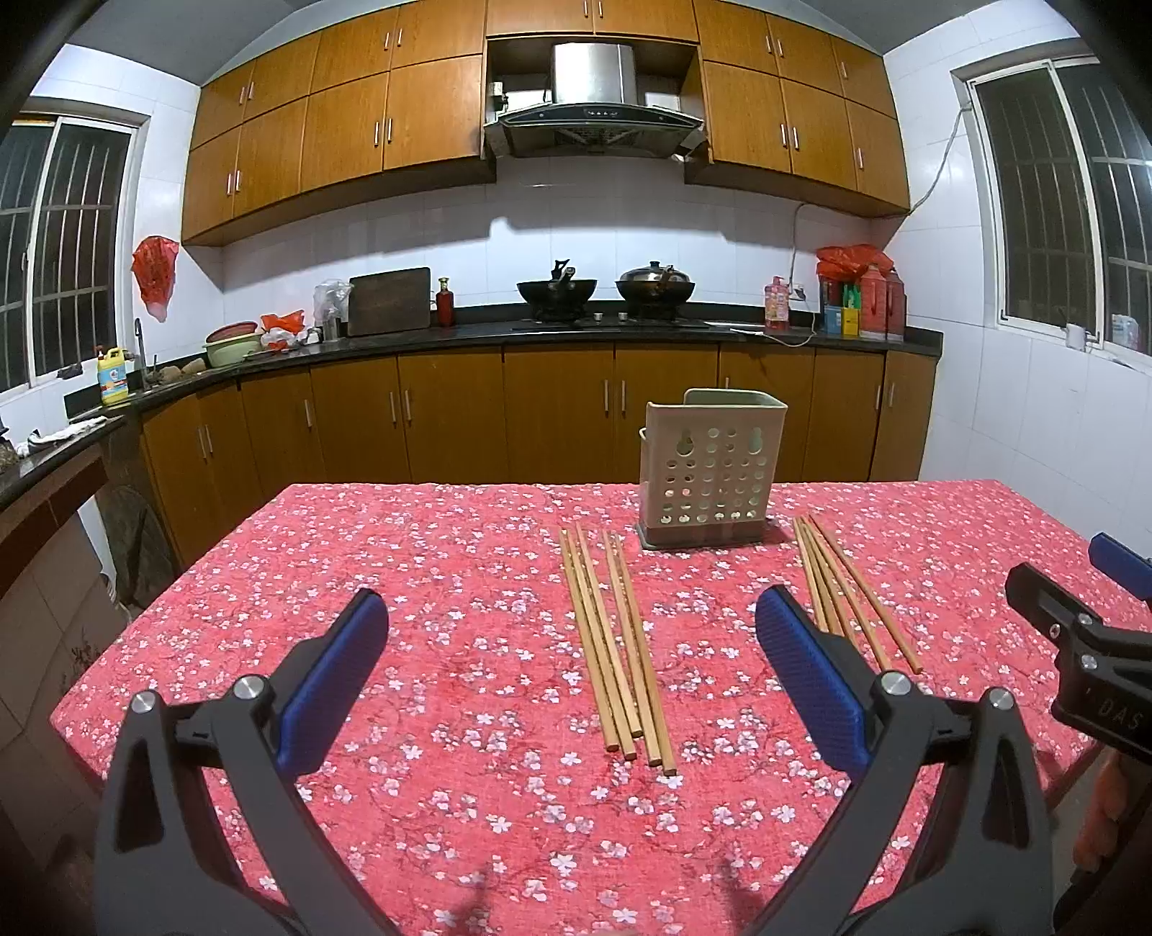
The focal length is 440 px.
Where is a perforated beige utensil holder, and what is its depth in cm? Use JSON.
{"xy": [710, 453], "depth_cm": 38.3}
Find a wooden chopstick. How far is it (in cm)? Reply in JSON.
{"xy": [901, 641], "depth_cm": 25.7}
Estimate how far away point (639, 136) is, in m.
1.433
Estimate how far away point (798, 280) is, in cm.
189.2
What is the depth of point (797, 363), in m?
1.486
